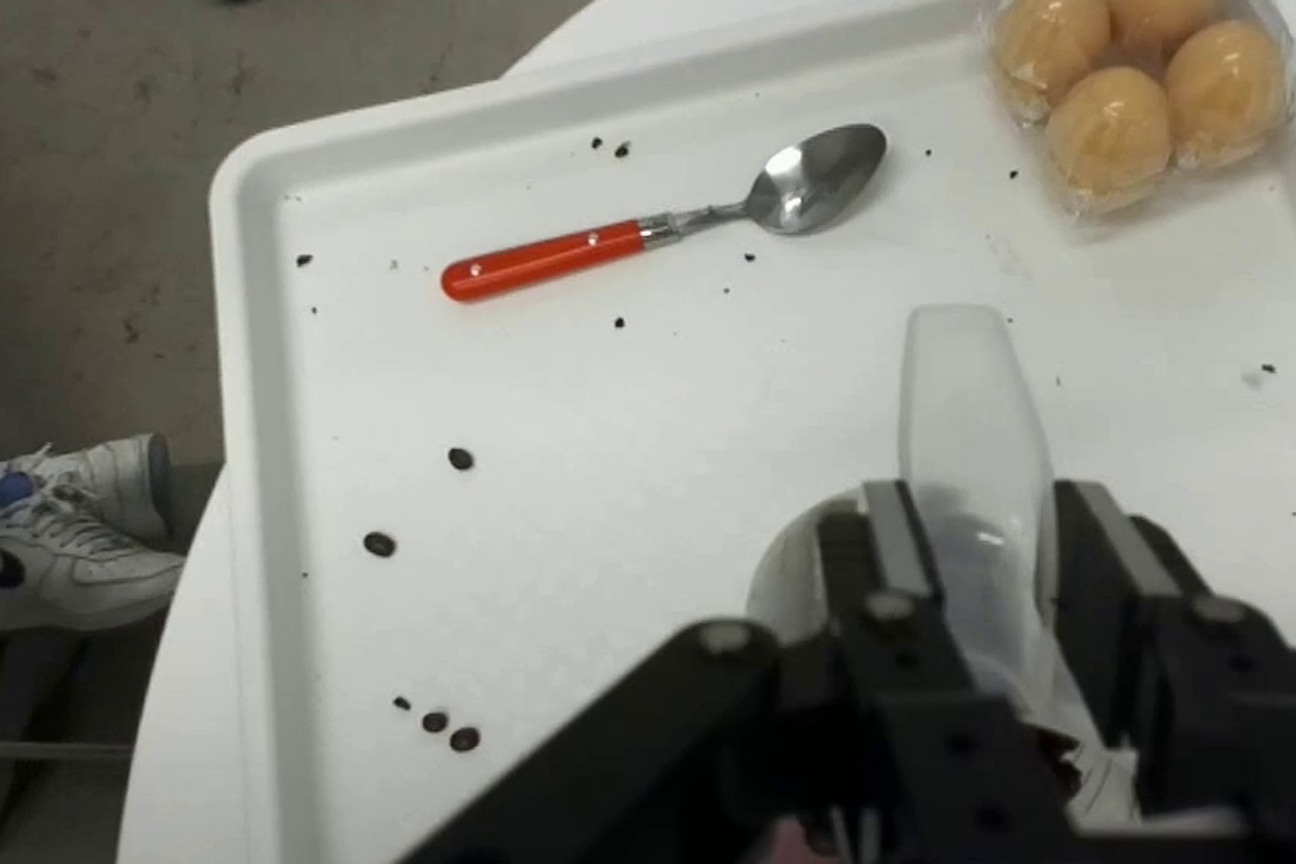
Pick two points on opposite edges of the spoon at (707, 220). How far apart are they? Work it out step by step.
Real span ~ 17.6 cm
Edge pixels: (479, 302), (883, 158)
Span in pixels = sqrt((883 - 479)**2 + (302 - 158)**2) = 429 px
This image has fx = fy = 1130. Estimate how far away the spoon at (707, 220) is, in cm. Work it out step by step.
Distance = focal length * real span / span in pixels = 1130 * 17.6 / 429 = 46.4 cm
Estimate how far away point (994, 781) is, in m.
0.09
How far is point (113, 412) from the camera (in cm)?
127.9
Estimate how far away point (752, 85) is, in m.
0.49
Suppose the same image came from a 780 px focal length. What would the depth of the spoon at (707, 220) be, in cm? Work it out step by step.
Distance = focal length * real span / span in pixels = 780 * 17.6 / 429 = 32.0 cm
